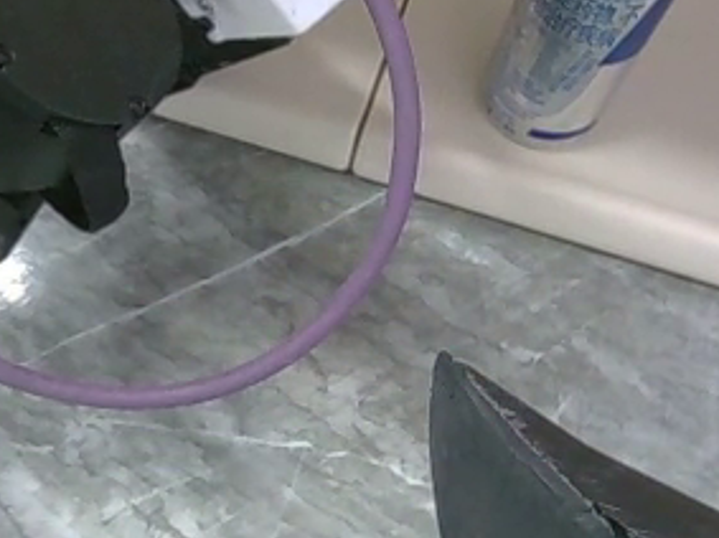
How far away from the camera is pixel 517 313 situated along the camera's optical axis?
44.4 centimetres

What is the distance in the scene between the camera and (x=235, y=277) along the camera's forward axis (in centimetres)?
43.6

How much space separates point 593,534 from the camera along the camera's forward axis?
0.282 ft

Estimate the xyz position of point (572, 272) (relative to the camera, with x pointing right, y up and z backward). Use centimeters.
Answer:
(9.2, -0.2, -45.4)

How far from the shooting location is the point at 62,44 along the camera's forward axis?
0.781ft

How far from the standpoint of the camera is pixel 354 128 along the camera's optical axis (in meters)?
0.442

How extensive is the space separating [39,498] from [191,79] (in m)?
0.178

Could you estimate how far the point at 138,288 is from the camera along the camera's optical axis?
0.430 meters

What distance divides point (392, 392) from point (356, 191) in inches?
3.71

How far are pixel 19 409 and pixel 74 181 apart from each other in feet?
0.571

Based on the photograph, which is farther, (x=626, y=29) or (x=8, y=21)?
(x=626, y=29)

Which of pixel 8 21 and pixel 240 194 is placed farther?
pixel 240 194

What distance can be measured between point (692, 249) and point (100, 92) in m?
0.285

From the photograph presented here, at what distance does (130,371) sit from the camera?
0.415 metres

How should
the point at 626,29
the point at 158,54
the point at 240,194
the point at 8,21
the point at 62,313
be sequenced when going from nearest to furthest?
the point at 8,21, the point at 158,54, the point at 626,29, the point at 62,313, the point at 240,194

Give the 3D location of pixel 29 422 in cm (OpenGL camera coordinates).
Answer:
(-13.7, -6.4, -40.2)

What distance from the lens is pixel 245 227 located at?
0.446 metres

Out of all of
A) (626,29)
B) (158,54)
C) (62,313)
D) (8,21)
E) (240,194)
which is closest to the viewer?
(8,21)

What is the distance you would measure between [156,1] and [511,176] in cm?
21.9

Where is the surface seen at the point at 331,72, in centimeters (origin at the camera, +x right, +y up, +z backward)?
(-1.4, 8.9, -45.1)

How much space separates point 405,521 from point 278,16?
208mm

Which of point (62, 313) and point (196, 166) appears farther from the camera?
point (196, 166)

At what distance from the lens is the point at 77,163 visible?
25.8 cm
